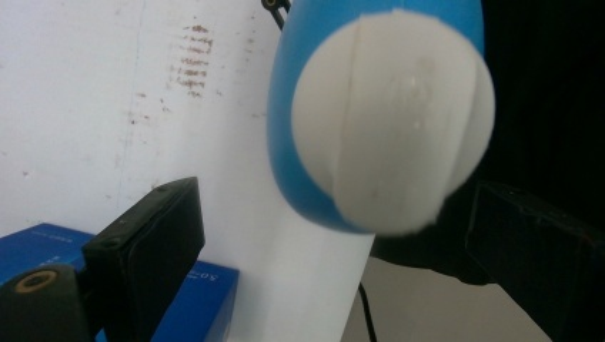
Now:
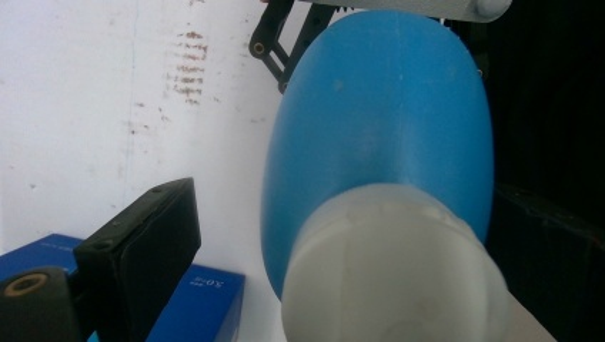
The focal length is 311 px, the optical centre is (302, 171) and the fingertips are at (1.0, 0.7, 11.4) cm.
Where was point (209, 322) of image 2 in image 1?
[203, 314]
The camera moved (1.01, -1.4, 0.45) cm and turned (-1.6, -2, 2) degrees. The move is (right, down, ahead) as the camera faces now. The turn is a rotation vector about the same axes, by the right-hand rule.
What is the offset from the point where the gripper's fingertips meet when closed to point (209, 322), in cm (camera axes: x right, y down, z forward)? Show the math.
Match in image 1: (203, 314)
Lens distortion: small
Corrected for the turn = (203, 314) rotated by (1.6, 2, -2) degrees = (221, 305)
Disparity in y = 305 - 322 = -17 px
Pixels from centre = 305 - 171 = 134 px
Depth = (focal length · move down - pixels from centre · move ahead) / disparity = (311 · (-1.4) - 134 · 0.45) / (-17) = (-435.4 - 60.3) / (-17) = -495.7 / (-17) = 29.2 cm
Right of the camera ≈ -8.8 cm
Down from the camera ≈ 14.3 cm
Offset = (right, down, depth) - fingertips = (-8.8, 14.3, 29.2) - (1.0, 0.7, 11.4) = (-9.8, 13.6, 17.8) cm
Would the fingertips close on that exact spot? no
